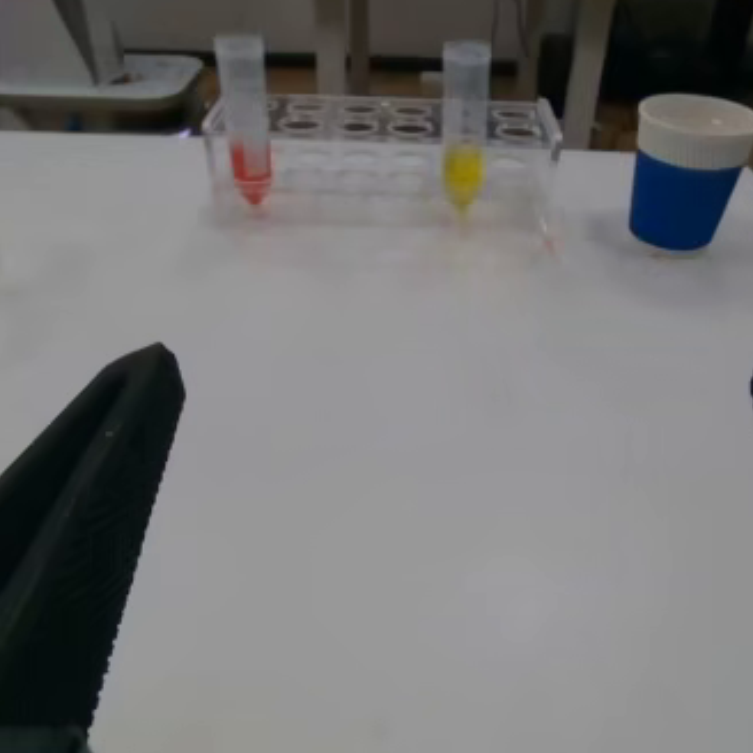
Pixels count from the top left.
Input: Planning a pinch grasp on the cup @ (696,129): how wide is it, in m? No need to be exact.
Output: Best guess: 0.07 metres.
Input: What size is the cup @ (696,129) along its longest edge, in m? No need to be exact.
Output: I'd say 0.10 metres.
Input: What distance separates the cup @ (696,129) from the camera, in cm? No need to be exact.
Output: It's roughly 46 centimetres from the lens.
